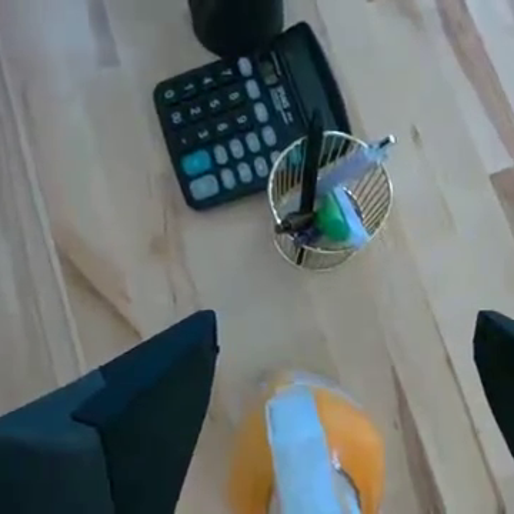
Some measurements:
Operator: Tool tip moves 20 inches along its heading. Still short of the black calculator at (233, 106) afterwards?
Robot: Nope.
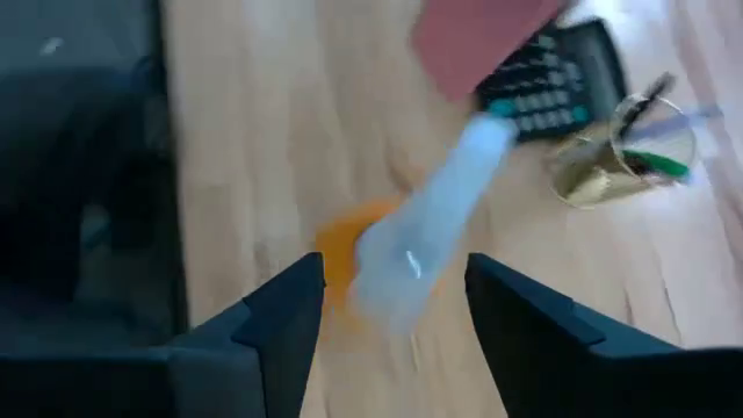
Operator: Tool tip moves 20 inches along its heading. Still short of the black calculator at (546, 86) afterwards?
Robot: Nope.
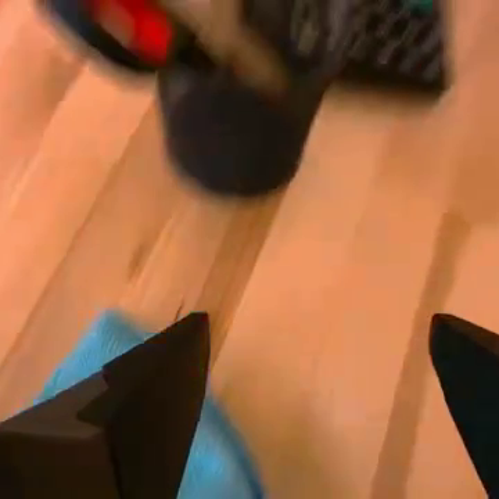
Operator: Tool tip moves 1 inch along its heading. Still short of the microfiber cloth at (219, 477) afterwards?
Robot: Yep.
